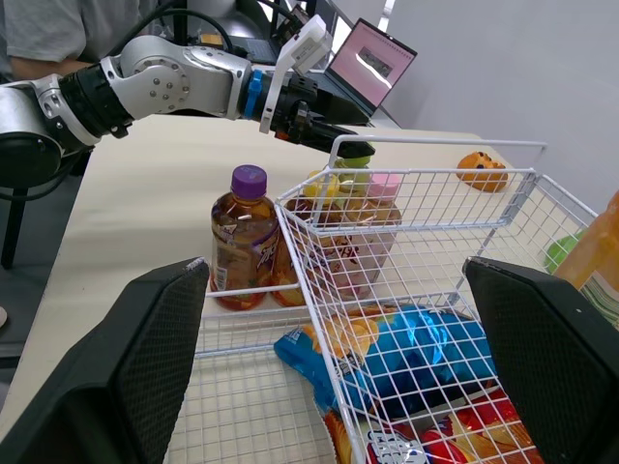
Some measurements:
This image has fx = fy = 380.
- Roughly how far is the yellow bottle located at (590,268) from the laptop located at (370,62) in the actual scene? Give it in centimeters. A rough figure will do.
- About 104 cm.
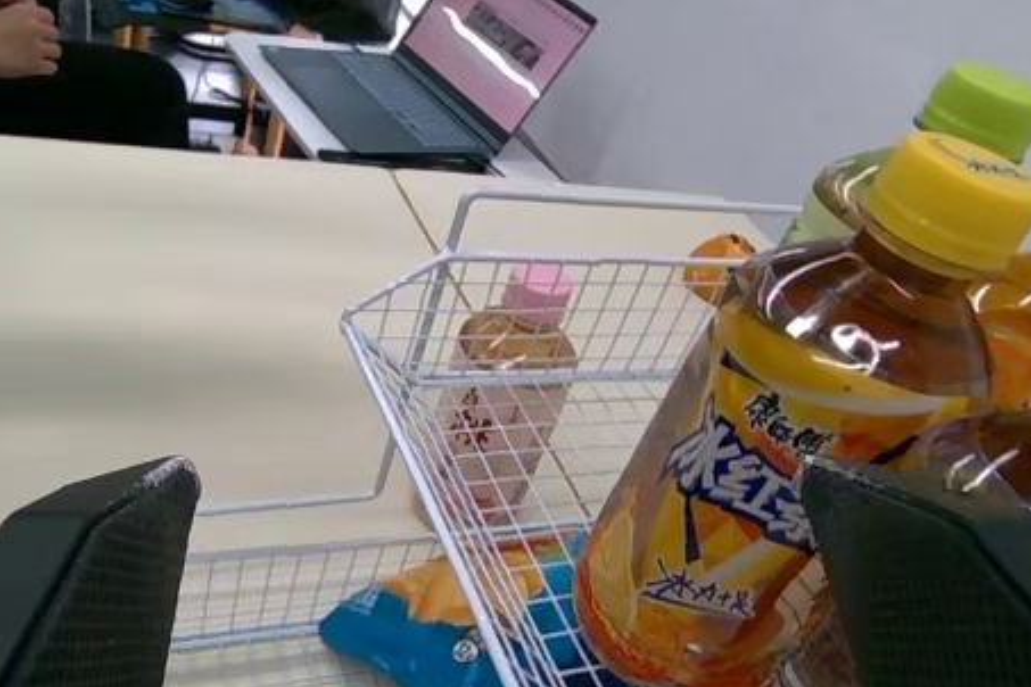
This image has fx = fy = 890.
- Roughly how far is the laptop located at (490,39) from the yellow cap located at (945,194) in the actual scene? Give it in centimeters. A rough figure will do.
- About 109 cm.
